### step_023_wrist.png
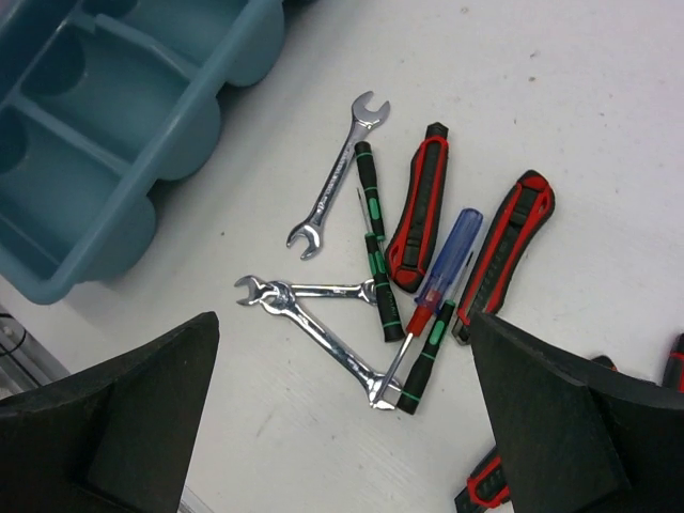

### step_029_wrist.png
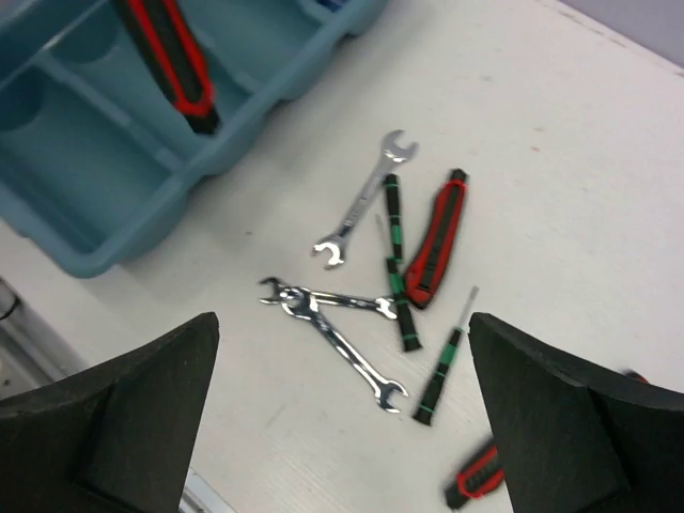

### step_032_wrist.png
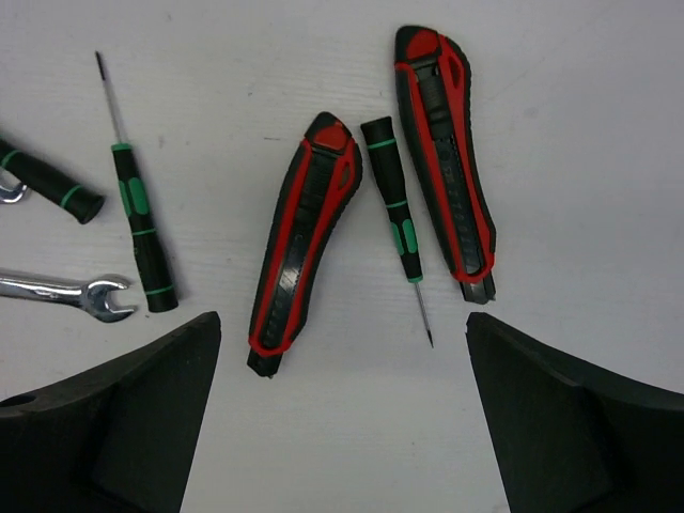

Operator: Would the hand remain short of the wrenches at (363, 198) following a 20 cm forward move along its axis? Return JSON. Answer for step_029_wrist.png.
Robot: {"value": true}
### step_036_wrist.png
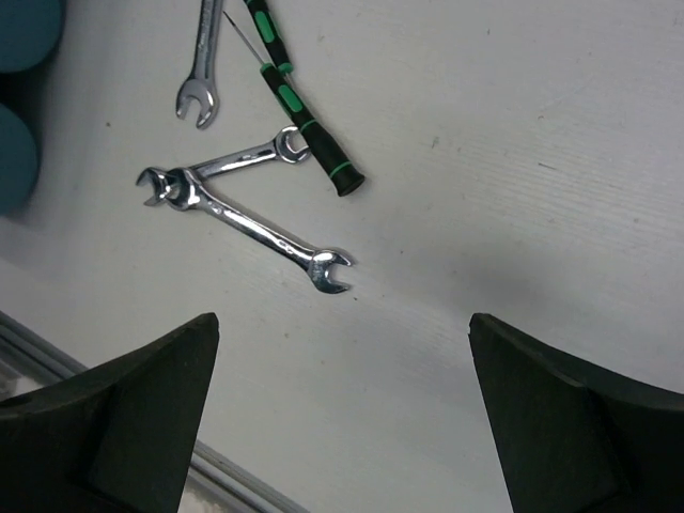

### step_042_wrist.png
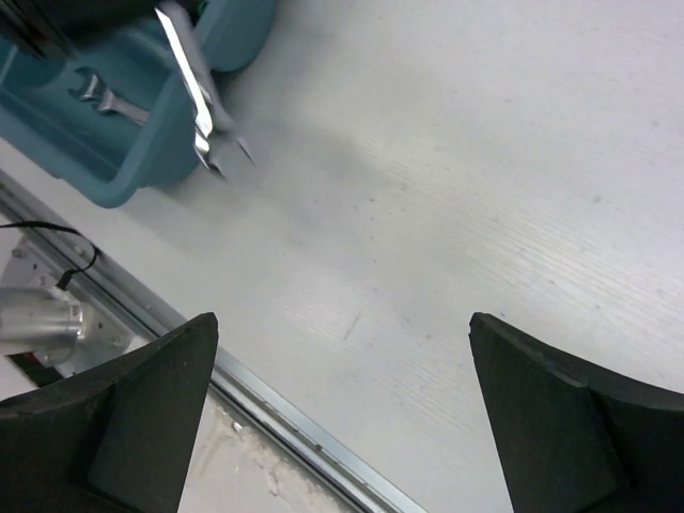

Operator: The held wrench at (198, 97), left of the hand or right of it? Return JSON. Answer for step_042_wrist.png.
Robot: {"value": "left"}
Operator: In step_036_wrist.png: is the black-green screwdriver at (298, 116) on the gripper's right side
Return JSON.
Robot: {"value": false}
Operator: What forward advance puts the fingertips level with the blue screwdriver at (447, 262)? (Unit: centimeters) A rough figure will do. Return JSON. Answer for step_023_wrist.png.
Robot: {"value_cm": 15}
